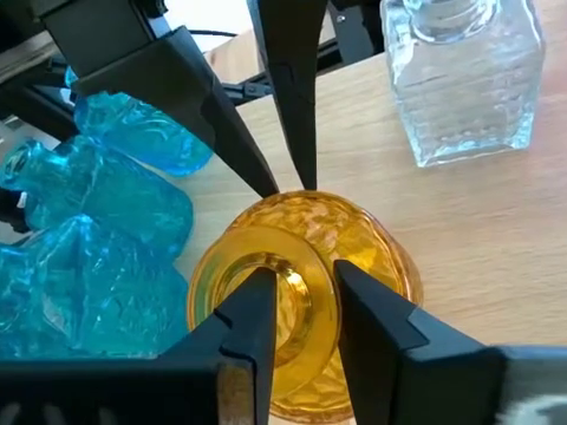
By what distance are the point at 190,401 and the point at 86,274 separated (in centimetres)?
15.9

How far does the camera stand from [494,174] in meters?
0.19

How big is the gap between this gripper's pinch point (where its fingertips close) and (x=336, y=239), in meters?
0.01

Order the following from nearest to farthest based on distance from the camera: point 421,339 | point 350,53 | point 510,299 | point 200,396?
point 200,396 < point 421,339 < point 510,299 < point 350,53

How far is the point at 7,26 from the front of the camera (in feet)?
0.33

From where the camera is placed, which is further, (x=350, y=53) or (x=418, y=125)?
(x=350, y=53)

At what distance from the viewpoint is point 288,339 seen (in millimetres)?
94

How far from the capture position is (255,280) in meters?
0.09

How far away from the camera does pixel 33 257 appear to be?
0.16 meters

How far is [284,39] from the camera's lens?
106mm

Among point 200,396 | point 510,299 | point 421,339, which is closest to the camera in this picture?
point 200,396

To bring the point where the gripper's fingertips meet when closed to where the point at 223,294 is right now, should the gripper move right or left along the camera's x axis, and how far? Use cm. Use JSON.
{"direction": "left", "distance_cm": 2.2}

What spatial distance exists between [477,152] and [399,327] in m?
0.16

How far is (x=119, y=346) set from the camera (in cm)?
17.7

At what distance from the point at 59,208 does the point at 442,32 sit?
0.647 feet

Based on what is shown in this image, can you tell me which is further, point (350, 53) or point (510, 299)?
point (350, 53)

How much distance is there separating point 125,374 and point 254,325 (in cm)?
3.6

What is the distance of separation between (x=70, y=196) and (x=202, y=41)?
1.537 ft

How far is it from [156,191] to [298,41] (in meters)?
0.16

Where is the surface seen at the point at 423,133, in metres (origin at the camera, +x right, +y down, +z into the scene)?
(0.065, -0.036, 0.180)

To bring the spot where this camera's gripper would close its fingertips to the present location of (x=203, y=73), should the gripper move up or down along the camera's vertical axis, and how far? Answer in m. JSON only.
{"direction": "up", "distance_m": 0.060}

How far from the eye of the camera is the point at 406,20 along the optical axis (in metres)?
0.15

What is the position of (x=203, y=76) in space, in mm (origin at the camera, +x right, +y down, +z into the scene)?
(-23, -40, 111)

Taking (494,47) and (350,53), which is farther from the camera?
(350,53)

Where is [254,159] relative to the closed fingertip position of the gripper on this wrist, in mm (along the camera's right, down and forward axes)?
(-16, -37, 21)

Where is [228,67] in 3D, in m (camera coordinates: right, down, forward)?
(-0.078, -0.205, 0.537)

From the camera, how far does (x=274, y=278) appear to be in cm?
9.3
